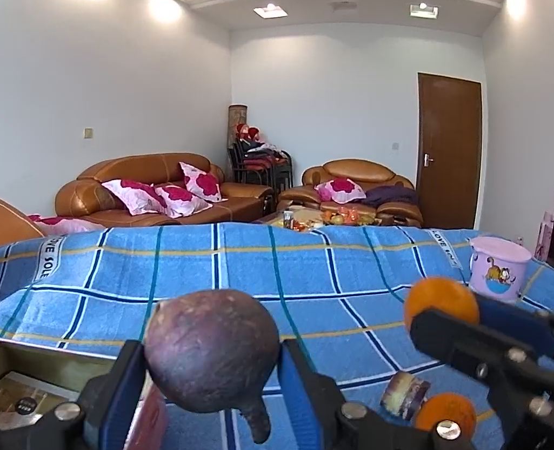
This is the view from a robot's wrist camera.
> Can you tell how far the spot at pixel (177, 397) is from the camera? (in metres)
Roughly 0.092 metres
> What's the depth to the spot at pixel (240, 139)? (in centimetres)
Roughly 413.9 centimetres
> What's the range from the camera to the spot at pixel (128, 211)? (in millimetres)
Roughly 2143 millimetres
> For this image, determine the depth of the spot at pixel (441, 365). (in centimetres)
Roughly 26.7 centimetres
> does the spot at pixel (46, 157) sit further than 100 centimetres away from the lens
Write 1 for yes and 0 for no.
1
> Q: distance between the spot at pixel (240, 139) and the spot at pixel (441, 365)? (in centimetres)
Roughly 410.6 centimetres
